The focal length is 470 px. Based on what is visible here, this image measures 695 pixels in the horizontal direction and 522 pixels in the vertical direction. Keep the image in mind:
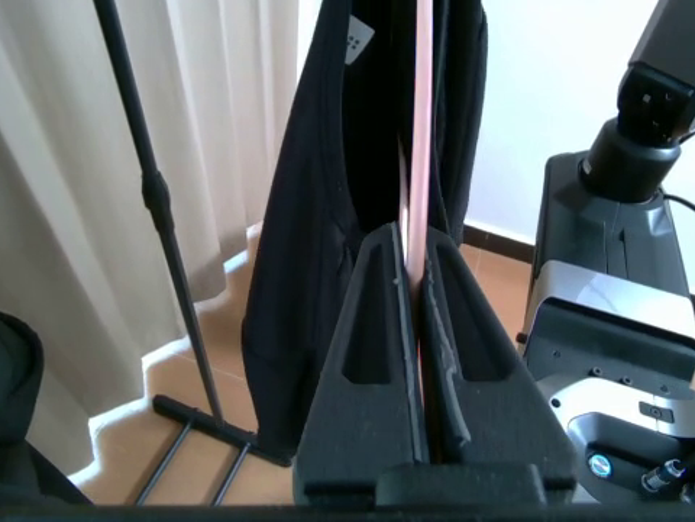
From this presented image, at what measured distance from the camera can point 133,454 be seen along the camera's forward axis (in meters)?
1.173

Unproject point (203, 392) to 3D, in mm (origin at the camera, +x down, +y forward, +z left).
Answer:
(350, 1284, 385)

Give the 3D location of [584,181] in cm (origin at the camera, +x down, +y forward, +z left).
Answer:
(-9.2, 52.7, -27.5)

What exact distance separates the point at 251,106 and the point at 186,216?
1.072 ft

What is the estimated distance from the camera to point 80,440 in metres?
1.125

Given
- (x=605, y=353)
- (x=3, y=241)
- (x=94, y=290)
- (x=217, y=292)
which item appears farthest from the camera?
(x=217, y=292)

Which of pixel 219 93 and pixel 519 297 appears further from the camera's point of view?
pixel 519 297

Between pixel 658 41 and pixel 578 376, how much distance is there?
0.315 meters

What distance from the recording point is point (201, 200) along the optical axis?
3.752 ft

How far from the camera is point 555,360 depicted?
40.9 cm

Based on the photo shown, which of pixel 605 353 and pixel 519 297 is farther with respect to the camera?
pixel 519 297

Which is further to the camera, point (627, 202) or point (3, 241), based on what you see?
point (3, 241)

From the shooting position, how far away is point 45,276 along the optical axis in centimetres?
85.8

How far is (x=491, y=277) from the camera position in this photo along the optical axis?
157.4cm

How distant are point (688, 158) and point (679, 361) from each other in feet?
3.615

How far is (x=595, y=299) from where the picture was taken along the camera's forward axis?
0.421m

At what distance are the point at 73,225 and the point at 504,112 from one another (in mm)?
1102

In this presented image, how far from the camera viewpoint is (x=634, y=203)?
0.506m

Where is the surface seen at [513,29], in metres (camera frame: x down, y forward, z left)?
(-0.591, 1.166, -0.424)

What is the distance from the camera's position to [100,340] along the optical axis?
106.4cm

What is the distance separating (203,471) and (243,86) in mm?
929

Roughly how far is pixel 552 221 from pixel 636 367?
0.173m

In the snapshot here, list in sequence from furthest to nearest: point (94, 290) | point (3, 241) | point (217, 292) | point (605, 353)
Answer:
1. point (217, 292)
2. point (94, 290)
3. point (3, 241)
4. point (605, 353)
